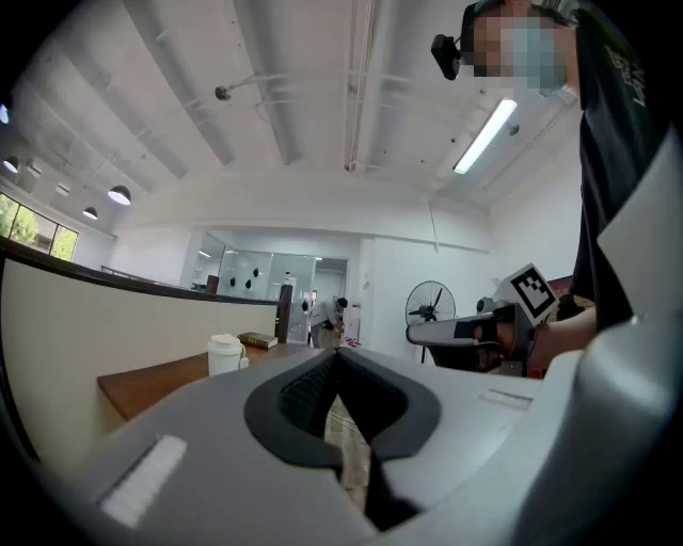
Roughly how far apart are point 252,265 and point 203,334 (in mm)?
4117

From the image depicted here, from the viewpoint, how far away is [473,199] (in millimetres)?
2671

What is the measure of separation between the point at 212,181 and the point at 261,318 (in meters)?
3.428

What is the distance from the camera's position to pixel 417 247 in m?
2.435

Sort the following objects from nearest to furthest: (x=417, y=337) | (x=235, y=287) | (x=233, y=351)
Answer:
1. (x=417, y=337)
2. (x=233, y=351)
3. (x=235, y=287)

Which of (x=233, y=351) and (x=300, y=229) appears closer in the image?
(x=233, y=351)

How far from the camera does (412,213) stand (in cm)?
254.4

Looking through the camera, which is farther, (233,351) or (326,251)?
(326,251)

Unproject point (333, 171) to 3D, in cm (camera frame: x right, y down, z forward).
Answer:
(-11.7, -187.9, 276.3)

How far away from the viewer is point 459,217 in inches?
101.77

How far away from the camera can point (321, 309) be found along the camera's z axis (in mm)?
3415

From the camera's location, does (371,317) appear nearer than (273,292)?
Yes

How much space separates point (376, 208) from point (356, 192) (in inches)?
17.78

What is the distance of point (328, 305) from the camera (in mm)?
3429

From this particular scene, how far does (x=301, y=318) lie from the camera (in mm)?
4056

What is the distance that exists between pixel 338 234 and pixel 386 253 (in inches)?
32.10

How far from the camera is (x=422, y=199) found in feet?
8.650

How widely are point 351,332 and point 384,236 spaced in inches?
76.97

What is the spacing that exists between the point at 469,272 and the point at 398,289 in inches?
55.07

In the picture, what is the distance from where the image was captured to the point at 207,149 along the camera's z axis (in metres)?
2.169

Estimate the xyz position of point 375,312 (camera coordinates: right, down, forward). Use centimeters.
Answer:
(50.2, 60.6, 221.7)

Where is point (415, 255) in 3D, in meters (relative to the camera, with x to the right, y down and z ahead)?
(1.199, -0.238, 2.404)

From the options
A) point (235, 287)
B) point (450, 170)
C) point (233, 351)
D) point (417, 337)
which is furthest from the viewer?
point (235, 287)
